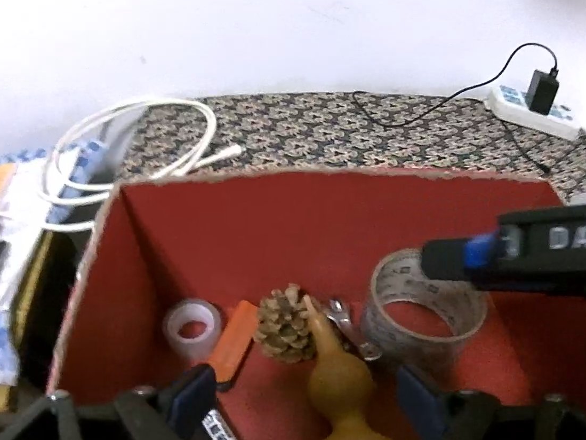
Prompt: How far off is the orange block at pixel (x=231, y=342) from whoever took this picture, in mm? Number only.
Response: 274

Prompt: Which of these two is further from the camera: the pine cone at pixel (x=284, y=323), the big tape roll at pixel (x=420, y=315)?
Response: big tape roll

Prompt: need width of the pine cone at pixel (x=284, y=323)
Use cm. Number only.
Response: 3.6

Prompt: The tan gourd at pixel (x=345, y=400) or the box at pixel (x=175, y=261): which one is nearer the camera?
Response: tan gourd

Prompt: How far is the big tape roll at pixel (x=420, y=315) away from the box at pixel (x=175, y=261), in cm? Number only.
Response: 19.2

